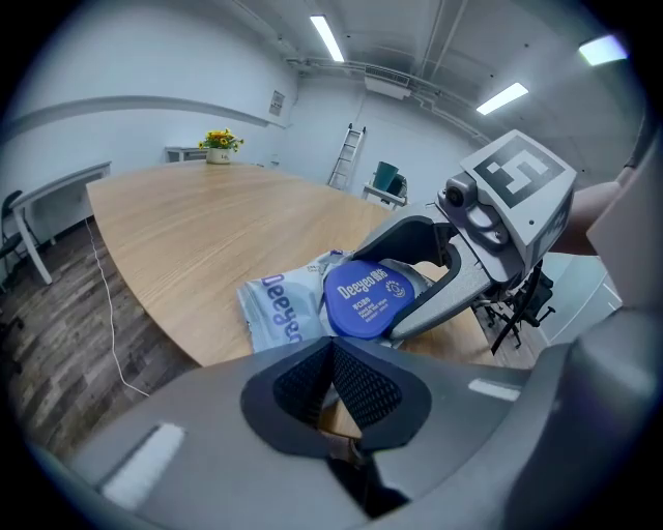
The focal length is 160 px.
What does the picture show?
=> A fisheye view of a white-walled room where a second gripper reaches toward a light blue packet with a round dark blue label on a wooden table.
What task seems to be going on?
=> A gripper seems to be grasping or handling a blue packet.
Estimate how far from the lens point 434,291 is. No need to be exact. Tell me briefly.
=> That's 10cm.
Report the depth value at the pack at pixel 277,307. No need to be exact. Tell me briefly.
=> It's about 10cm away.
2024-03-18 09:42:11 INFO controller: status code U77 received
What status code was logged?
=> U77
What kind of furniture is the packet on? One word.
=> Table
